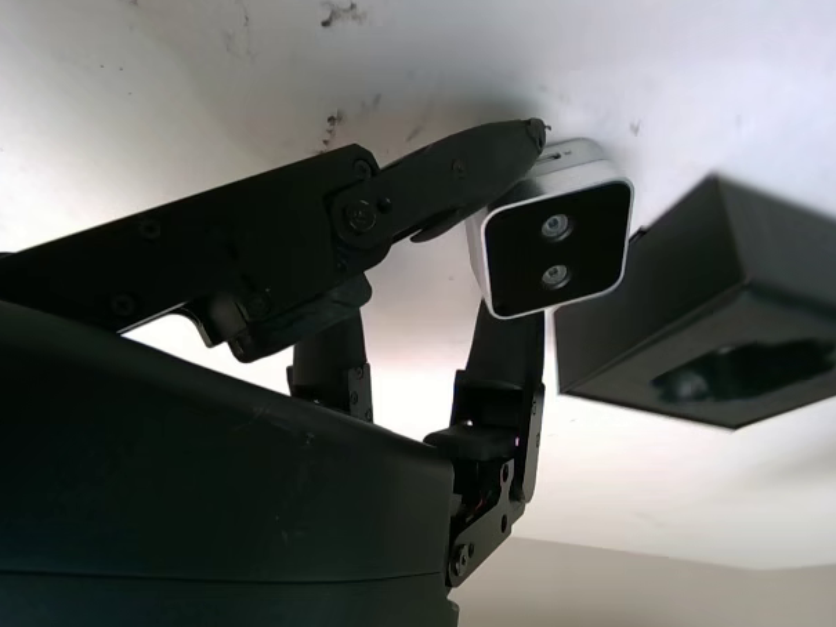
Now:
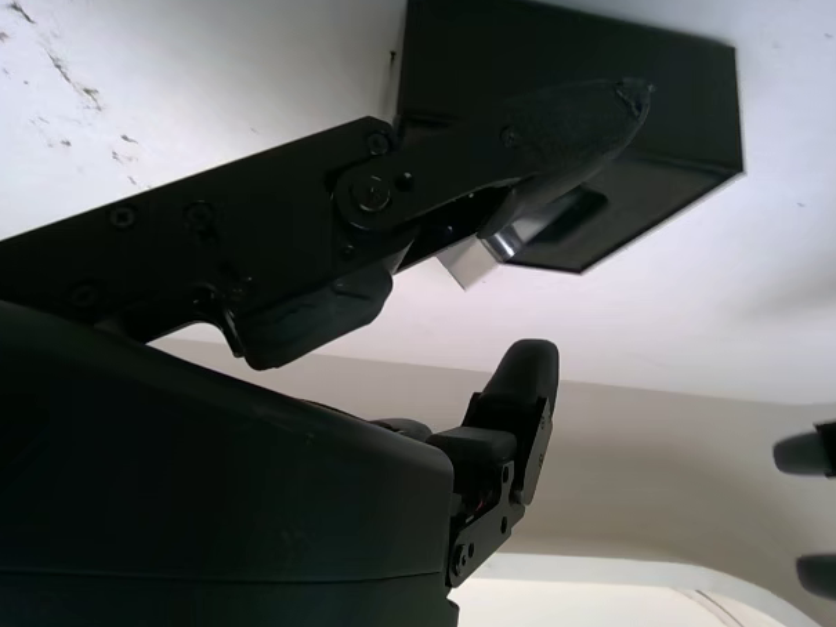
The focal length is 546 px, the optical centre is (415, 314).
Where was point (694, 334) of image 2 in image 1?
[713, 494]
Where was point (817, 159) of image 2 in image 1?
out of view
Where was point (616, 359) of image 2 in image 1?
[620, 518]
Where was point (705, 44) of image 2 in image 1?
out of view
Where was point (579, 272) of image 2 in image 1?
[735, 426]
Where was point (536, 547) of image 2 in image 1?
out of view
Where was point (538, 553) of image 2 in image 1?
out of view
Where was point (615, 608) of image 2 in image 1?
out of view
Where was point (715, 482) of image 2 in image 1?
out of view
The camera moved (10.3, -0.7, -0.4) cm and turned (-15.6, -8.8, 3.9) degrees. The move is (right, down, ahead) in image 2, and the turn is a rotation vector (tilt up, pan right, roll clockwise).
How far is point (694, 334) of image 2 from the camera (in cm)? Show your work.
In image 1: (713, 494)
Lens distortion: small
Corrected for the turn = (713, 494) rotated by (15.6, 8.8, -3.9) degrees = (822, 325)
Shift in x = 822 - 694 = 128 px
Pixels from centre = 822 - 415 = 407 px
Depth = (focal length * move right - pixels from centre * move ahead) / shift = (546 * 10.3 - 407 * (-0.4)) / 128 = (5623.8 - (-162.8)) / 128 = 5786.6 / 128 = 45.2 cm
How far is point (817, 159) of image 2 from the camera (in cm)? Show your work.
In image 1: out of view, so can't triangulate
Estimated depth ≈ 19.1 cm
